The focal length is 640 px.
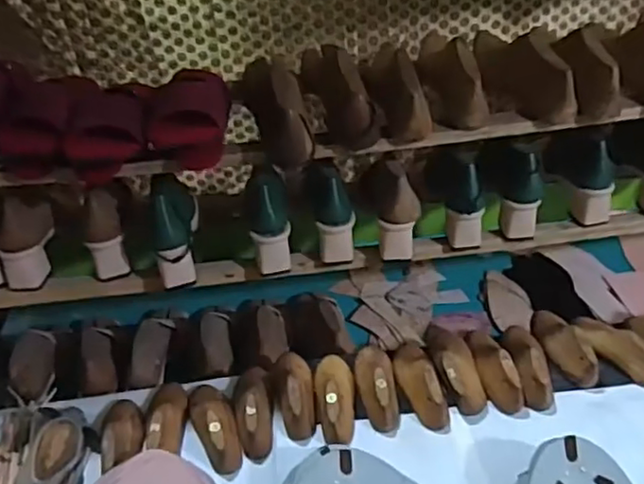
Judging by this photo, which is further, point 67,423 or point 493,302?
point 493,302

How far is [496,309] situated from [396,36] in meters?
0.521

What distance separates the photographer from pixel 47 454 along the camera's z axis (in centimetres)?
73.6

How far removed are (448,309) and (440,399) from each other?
417mm

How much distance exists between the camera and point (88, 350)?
3.341 ft

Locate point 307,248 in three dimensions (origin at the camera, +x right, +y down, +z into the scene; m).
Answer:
(-0.023, 0.011, 1.067)

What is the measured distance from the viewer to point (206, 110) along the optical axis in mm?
763

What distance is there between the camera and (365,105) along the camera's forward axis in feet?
2.536

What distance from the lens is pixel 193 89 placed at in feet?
2.666

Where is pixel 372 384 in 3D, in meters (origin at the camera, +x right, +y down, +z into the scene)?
(0.066, 0.185, 0.836)

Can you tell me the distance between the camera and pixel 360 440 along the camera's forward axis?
2.638 ft

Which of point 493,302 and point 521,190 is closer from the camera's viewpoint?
point 521,190

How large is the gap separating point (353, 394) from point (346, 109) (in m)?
0.373

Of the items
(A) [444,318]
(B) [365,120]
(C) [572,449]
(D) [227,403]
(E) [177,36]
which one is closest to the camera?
(C) [572,449]

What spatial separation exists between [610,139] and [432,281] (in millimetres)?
419

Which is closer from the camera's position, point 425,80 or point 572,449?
point 572,449

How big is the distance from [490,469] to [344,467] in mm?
182

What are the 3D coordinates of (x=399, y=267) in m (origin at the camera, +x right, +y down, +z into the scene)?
(0.158, 0.052, 1.296)

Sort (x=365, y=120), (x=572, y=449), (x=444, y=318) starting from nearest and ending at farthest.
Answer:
(x=572, y=449)
(x=365, y=120)
(x=444, y=318)

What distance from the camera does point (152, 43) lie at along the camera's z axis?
1071mm

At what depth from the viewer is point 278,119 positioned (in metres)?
0.765

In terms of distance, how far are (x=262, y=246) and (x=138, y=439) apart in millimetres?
297

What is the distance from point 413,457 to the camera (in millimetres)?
786
